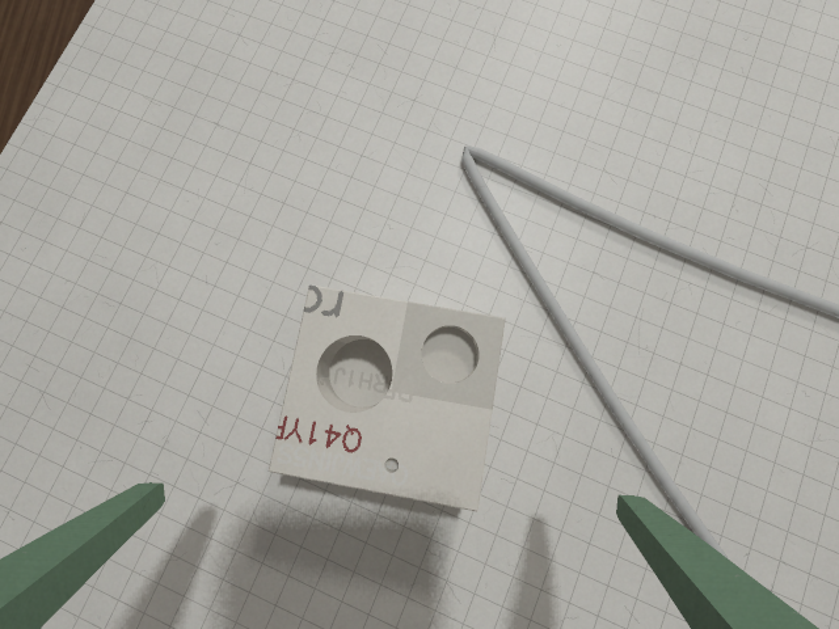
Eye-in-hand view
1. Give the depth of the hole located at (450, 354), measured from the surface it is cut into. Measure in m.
0.005 metres
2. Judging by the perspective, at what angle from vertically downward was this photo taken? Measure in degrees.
8 degrees
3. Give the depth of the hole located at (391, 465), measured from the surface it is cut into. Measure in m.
0.004 metres
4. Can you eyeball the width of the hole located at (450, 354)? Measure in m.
0.018 metres
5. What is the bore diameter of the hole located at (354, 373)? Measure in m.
0.024 metres
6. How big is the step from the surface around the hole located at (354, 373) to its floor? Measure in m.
0.016 metres
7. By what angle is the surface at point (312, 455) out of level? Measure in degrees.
0 degrees
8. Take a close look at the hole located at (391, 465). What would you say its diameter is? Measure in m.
0.004 metres
